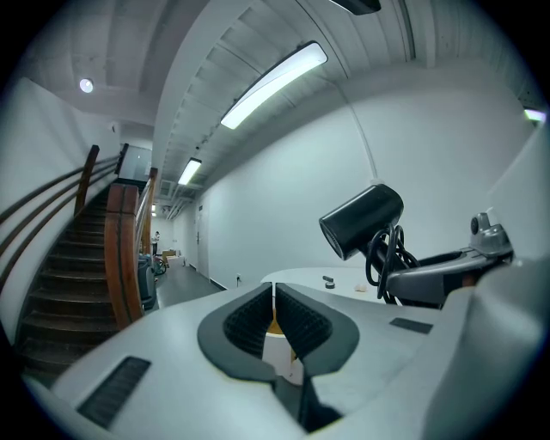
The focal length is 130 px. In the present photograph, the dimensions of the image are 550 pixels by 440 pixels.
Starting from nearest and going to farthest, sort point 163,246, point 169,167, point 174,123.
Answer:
point 174,123 → point 169,167 → point 163,246

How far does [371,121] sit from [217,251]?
9.480ft

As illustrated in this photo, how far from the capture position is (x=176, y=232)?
4.805m

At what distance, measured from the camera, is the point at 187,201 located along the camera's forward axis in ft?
13.701

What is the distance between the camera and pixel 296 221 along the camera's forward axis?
124.4 centimetres

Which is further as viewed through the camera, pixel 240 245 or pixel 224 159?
pixel 224 159

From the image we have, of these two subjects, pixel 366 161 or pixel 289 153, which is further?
pixel 289 153

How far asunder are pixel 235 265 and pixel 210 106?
7.500ft

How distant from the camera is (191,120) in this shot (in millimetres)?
1407

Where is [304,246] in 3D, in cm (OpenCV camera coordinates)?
(28.1, 24.8, 115.6)

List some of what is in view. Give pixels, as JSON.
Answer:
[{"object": "long ceiling light", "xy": [273, 85]}, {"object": "dark wooden staircase", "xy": [61, 266]}]

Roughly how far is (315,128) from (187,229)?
16.673ft

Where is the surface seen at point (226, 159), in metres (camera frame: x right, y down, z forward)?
(-0.993, -1.256, 2.508)

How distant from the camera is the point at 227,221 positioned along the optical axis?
2186 millimetres

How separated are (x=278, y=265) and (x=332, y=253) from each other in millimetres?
605

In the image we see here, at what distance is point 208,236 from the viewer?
9.160ft

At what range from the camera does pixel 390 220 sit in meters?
0.135

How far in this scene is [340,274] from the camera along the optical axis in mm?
754
